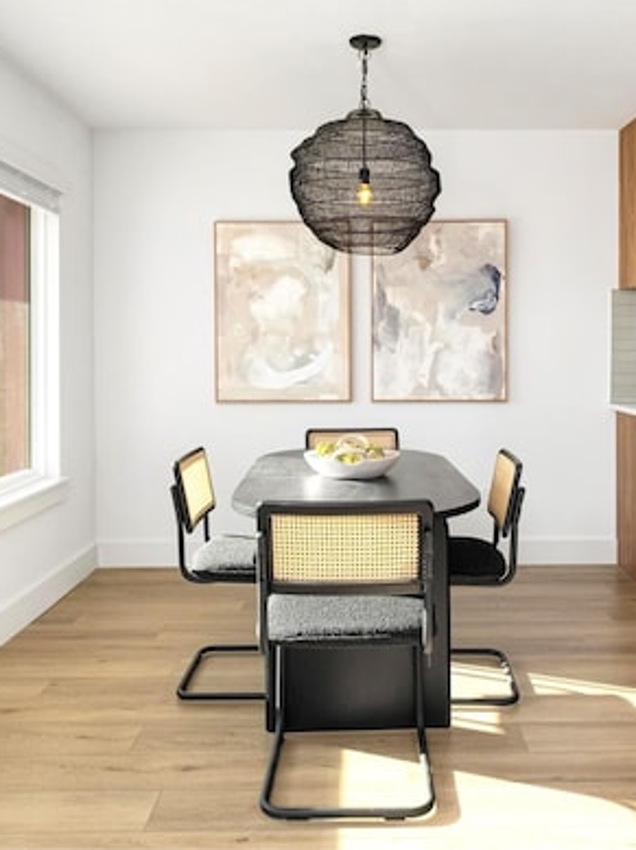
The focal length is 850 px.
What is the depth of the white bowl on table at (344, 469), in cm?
292.6
